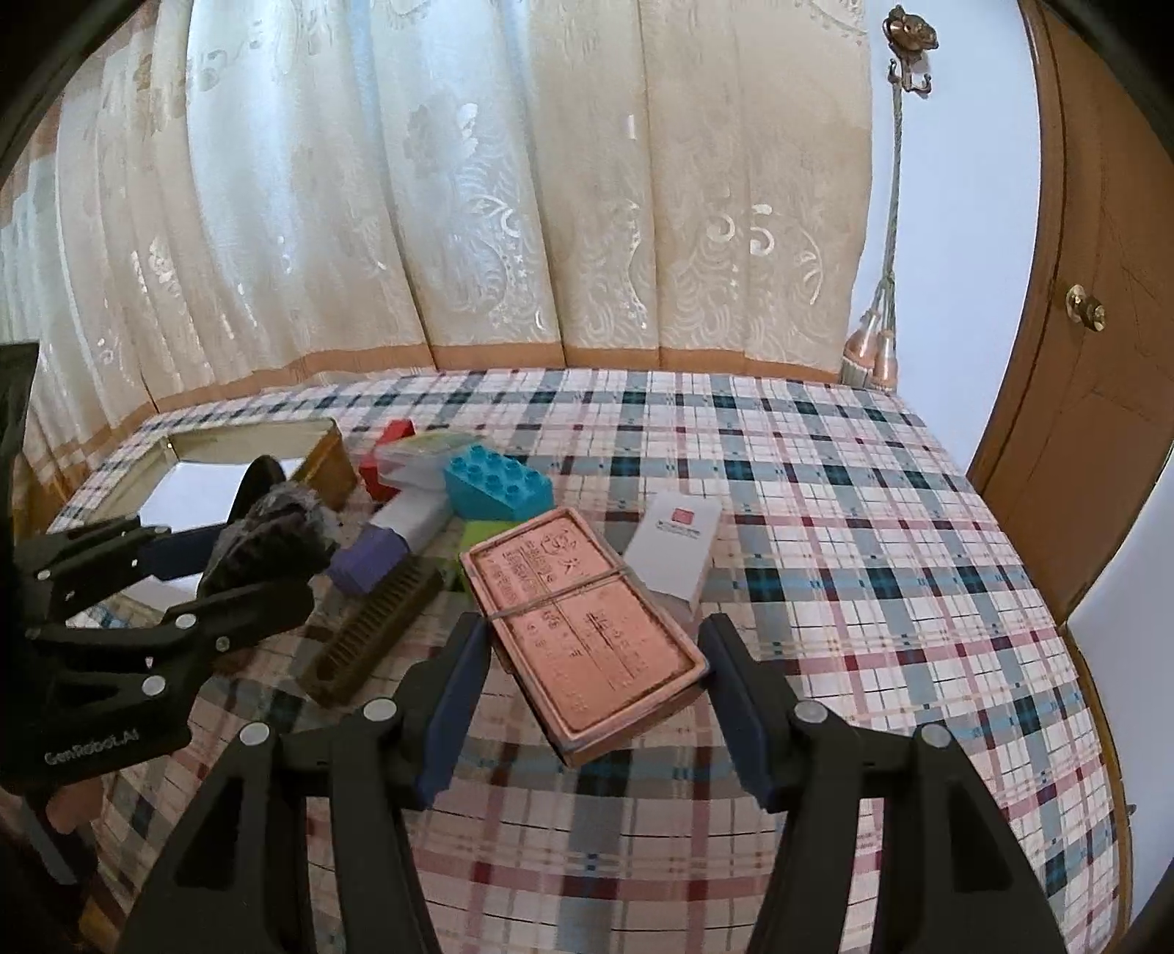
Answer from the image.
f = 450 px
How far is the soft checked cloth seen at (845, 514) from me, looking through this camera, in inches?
11.1 in
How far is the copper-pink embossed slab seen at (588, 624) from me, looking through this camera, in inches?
4.5 in
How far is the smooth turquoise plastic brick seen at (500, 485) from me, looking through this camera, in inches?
9.8 in
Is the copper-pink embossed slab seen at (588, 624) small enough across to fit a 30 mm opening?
nope
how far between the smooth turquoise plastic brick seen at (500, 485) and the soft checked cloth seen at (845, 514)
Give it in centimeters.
23.3 cm
